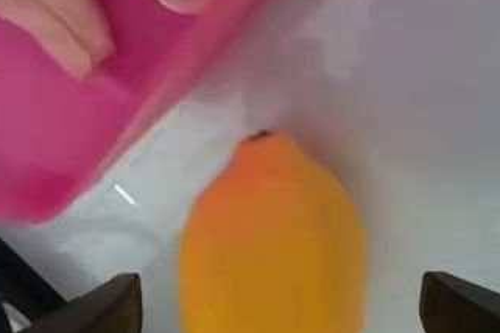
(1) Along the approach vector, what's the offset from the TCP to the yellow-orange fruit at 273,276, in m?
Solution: around 0.007 metres
